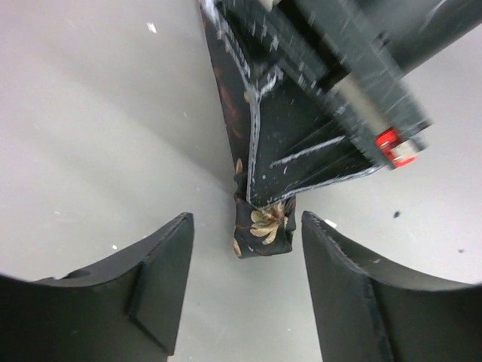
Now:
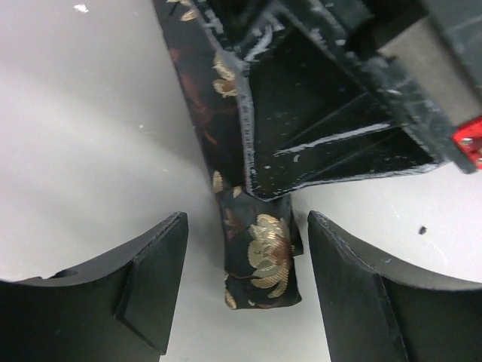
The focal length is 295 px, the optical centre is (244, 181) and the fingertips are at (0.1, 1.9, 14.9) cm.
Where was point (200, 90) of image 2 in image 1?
[234, 96]
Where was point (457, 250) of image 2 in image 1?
[423, 232]
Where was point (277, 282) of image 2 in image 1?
[269, 232]
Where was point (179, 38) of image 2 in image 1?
[221, 61]
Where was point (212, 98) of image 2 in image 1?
[242, 101]
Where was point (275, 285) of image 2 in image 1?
[267, 234]
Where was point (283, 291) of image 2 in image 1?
[273, 238]
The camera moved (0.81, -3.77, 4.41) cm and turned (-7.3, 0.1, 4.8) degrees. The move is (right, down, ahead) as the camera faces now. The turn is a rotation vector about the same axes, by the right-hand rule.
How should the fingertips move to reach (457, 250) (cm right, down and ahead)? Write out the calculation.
In image 1: (423, 232)
Lens distortion: small
Corrected for the turn = (423, 232) rotated by (7.3, -0.1, -4.8) degrees = (422, 179)
Shift in y = 179 - 250 = -71 px
Pixels from centre = 179 - 181 = -2 px
Depth = (focal length × move down - pixels from centre × move ahead) / shift = (295 × (-3.77) - (-2) × 4.41) / (-71) = (-1112.15 - (-8.82)) / (-71) = -1103.33 / (-71) = 15.5 cm
Right of the camera = (x - centre x) × depth / focal length = (457 - 244) × 15.5 / 295 = 11.2 cm
Down from the camera = (y - centre y) × depth / focal length = (250 - 181) × 15.5 / 295 = 3.6 cm
Offset = (right, down, depth) - fingertips = (11.2, 3.6, 15.5) - (0.1, 1.9, 14.9) = (11.1, 1.7, 0.6) cm
Would closing now pinch that exact spot? no
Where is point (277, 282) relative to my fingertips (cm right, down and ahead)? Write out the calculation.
In image 1: (269, 232)
Lens distortion: small
Corrected for the turn = (269, 232) rotated by (7.3, -0.1, -4.8) degrees = (271, 192)
Shift in y = 192 - 282 = -90 px
Pixels from centre = 192 - 181 = 11 px
Depth = (focal length × move down - pixels from centre × move ahead) / shift = (295 × (-3.77) - 11 × 4.41) / (-90) = (-1112.15 - 48.51) / (-90) = -1160.66 / (-90) = 12.9 cm
Right of the camera = (x - centre x) × depth / focal length = (277 - 244) × 12.9 / 295 = 1.4 cm
Down from the camera = (y - centre y) × depth / focal length = (282 - 181) × 12.9 / 295 = 4.4 cm
Offset = (right, down, depth) - fingertips = (1.4, 4.4, 12.9) - (0.1, 1.9, 14.9) = (1.3, 2.5, -2.0) cm
Would closing now pinch that exact spot? maybe
